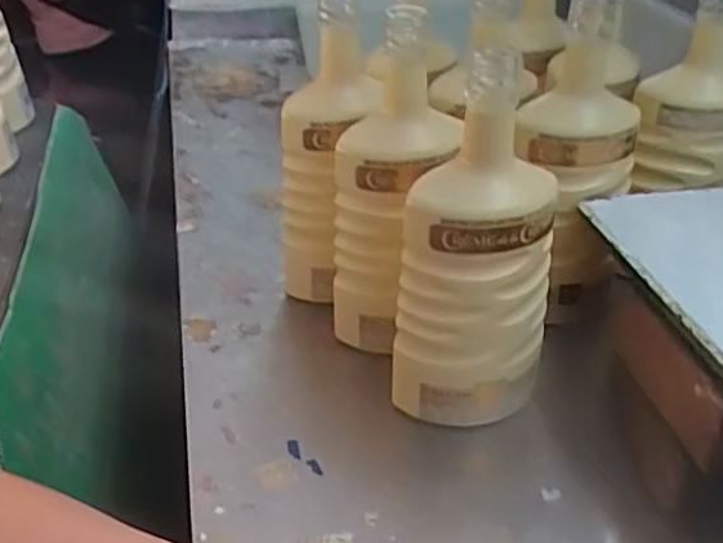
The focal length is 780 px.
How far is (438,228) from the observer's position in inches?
17.99

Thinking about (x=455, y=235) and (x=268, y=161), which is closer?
(x=455, y=235)

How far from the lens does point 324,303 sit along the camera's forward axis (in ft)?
2.132

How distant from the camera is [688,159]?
0.608 m

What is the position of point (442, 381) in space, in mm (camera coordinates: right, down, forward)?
(54, 73, 520)

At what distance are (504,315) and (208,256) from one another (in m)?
0.304

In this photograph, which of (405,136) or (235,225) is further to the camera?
(235,225)

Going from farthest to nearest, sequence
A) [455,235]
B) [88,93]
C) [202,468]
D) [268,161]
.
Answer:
[88,93] > [268,161] > [202,468] > [455,235]

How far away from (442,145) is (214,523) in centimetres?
27.8

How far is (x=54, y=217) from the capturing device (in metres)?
0.820

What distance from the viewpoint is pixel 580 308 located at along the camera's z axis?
0.617 meters

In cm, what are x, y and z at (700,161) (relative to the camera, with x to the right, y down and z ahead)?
(26.4, -8.5, 60.7)

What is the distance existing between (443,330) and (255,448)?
0.150m

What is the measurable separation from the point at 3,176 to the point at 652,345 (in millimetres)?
629

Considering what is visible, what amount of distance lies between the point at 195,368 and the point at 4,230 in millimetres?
264

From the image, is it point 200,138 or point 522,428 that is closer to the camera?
point 522,428

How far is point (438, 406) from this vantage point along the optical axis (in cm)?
53.0

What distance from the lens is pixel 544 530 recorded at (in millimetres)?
475

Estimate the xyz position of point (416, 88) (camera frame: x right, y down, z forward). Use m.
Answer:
(0.036, -0.118, 0.501)

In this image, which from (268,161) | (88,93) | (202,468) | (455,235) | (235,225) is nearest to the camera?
(455,235)

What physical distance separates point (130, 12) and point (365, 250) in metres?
0.952

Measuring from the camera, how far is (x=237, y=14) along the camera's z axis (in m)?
1.073

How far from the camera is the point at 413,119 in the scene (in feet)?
1.717
